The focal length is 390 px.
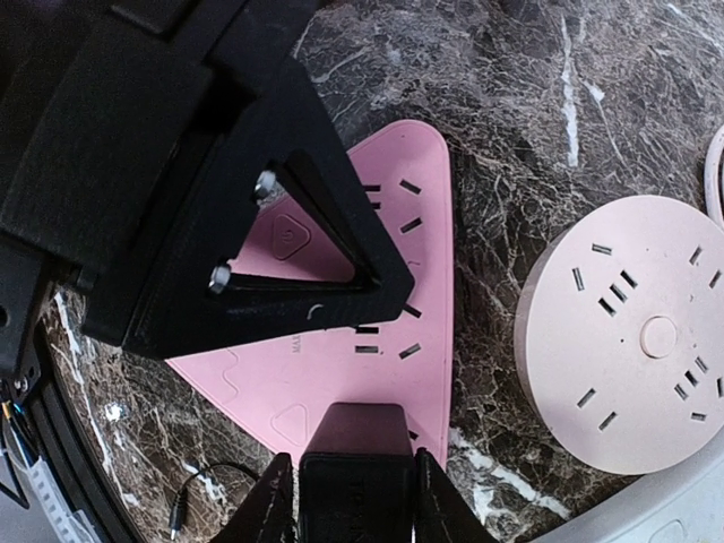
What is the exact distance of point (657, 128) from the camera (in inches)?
5.17

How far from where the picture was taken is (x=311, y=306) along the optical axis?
0.302ft

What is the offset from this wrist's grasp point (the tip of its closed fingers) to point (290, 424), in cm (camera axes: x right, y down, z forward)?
(-2.2, 0.1, 3.2)

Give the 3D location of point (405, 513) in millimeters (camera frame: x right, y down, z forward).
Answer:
(12, 55, 76)

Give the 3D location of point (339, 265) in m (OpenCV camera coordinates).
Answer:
(-0.004, -0.002, 0.134)

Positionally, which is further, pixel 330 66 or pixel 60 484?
pixel 60 484

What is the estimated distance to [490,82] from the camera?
15.6cm

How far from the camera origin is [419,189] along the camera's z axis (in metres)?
0.128

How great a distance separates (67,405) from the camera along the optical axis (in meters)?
0.214

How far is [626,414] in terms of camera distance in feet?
0.339

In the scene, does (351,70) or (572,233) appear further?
(351,70)

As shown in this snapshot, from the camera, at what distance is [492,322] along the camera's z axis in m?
0.147

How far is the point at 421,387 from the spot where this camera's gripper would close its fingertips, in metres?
0.040

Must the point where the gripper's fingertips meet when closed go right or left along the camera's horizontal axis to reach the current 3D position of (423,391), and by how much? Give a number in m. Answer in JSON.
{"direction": "right", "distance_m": 0.023}

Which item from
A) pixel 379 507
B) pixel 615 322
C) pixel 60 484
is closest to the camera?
pixel 379 507

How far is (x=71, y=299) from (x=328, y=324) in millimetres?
221

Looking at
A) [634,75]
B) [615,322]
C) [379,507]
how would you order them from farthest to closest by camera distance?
[634,75]
[615,322]
[379,507]

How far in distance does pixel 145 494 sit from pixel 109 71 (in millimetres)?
244

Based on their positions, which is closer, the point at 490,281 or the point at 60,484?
the point at 490,281

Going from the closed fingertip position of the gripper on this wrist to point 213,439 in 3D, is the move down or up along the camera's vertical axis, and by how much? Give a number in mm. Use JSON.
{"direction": "down", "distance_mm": 33}

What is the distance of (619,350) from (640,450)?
1.53 inches

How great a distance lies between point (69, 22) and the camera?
0.027 metres

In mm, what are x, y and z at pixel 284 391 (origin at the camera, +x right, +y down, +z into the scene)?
(-23, 41, 127)

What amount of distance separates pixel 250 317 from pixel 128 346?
27 mm

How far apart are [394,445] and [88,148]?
0.279ft

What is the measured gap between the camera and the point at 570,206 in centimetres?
14.2

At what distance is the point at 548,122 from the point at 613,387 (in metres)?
0.112
